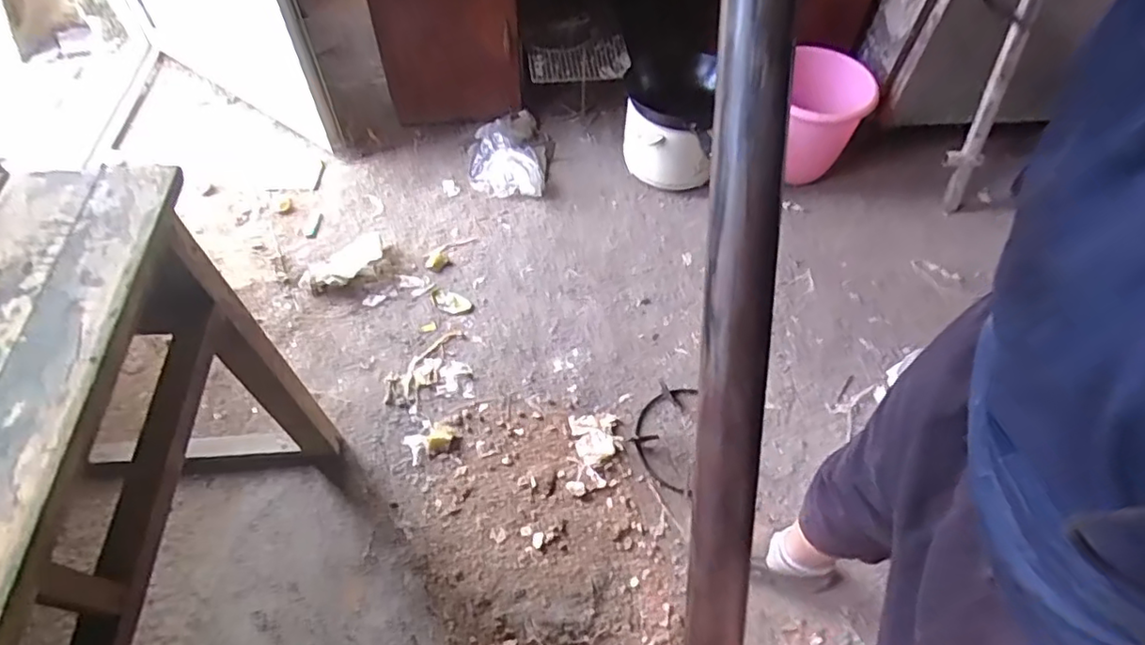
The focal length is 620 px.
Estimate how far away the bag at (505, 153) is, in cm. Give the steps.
Edges: (524, 109), (524, 196)
Actual span: about 22.4 cm
Span in pixels = 196 - 109 = 87 px
Distance = focal length * actual span / span in pixels = 620 * 22.4 / 87 = 159.6 cm
